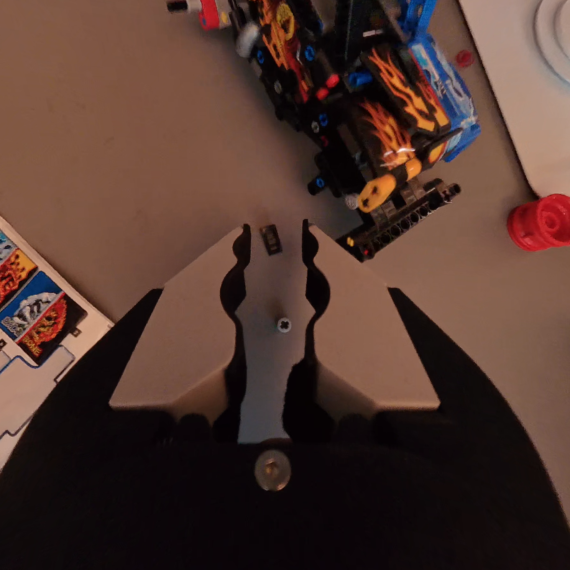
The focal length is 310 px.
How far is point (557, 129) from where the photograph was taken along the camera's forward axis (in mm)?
199

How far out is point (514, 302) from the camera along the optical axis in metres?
0.191

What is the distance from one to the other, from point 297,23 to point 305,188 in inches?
3.04

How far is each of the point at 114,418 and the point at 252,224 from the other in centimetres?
12.4

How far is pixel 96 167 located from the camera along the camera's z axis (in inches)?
6.16

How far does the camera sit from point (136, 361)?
0.072 metres

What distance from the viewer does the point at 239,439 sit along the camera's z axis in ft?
0.535

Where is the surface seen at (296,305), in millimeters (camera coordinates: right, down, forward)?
(6, 10, 171)

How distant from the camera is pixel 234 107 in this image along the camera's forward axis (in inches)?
6.69

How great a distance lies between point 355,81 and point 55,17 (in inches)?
6.94

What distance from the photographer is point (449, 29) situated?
0.195 meters

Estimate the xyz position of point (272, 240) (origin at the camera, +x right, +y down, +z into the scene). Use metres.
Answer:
(-0.007, -0.026, 0.166)

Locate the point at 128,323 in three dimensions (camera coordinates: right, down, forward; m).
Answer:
(-0.041, 0.009, 0.081)

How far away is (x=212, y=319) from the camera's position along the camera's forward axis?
0.083 meters

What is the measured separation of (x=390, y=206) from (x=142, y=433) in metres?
0.132

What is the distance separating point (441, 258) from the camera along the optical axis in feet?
0.608

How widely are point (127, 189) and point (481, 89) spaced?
0.760 feet
